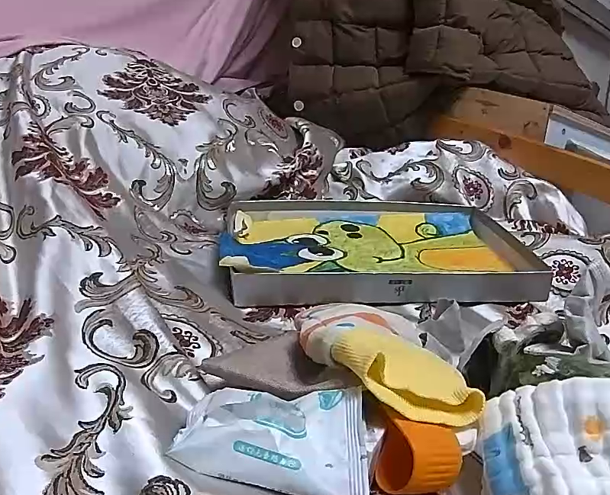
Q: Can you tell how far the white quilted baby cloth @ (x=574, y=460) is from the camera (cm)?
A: 28.2cm
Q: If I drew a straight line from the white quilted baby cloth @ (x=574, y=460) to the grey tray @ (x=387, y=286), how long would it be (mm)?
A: 304mm
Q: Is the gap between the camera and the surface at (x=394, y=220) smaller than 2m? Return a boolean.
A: true
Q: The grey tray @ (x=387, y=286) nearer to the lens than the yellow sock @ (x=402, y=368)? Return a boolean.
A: false
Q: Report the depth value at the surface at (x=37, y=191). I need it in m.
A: 0.516m
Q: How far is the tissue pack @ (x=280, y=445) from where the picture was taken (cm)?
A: 26.6cm
